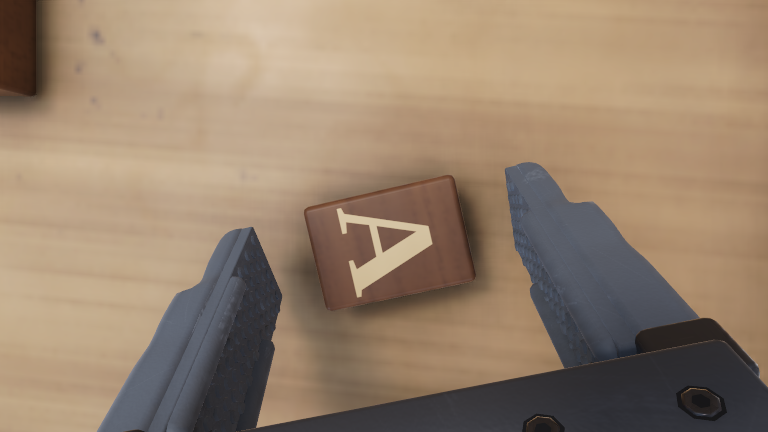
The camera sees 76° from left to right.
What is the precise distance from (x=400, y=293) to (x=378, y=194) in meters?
0.032

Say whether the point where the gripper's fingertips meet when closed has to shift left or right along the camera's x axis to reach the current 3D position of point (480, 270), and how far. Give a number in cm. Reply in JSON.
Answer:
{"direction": "right", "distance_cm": 3.4}

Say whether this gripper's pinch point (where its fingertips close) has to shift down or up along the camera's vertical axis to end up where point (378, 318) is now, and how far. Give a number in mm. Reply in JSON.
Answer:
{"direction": "down", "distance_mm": 32}

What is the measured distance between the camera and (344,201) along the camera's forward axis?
0.515 ft

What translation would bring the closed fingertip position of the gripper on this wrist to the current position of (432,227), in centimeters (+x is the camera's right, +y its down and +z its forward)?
(1.5, -0.3, 0.1)

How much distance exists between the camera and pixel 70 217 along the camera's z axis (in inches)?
7.44

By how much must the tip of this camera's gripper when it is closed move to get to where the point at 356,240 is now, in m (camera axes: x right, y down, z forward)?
(-0.010, 0.002, 0.003)

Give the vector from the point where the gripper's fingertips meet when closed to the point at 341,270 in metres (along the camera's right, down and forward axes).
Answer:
(-0.014, 0.011, 0.004)

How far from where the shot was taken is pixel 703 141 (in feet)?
0.554

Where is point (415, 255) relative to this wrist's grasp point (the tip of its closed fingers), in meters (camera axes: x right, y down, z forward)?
(0.009, 0.006, 0.002)

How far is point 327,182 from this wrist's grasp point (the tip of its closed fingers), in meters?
0.039

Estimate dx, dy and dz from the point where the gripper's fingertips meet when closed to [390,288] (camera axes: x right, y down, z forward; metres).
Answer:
(0.001, 0.017, 0.003)

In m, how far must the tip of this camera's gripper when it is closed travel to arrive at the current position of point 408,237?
0.007

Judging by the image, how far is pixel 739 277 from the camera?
0.558 ft

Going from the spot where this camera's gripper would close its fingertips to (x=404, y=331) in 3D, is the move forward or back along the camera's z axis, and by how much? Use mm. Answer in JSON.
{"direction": "forward", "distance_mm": 27}

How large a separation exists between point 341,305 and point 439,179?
0.051 meters

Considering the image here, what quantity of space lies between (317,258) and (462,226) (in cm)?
4.7

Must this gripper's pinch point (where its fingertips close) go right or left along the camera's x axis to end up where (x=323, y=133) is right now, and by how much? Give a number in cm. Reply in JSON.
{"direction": "left", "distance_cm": 2.3}

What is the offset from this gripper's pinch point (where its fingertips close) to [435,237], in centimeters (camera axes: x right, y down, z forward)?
(1.5, 0.1, 0.1)

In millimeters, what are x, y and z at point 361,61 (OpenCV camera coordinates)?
(-8, -56, 177)
